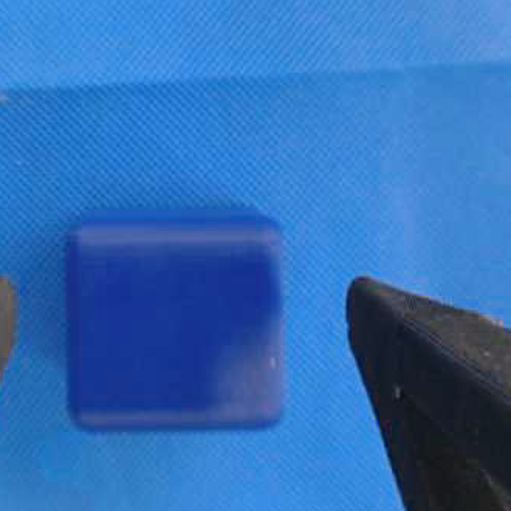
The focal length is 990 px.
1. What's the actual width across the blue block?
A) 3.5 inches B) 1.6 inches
B
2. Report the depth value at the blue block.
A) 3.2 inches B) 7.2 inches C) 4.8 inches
B
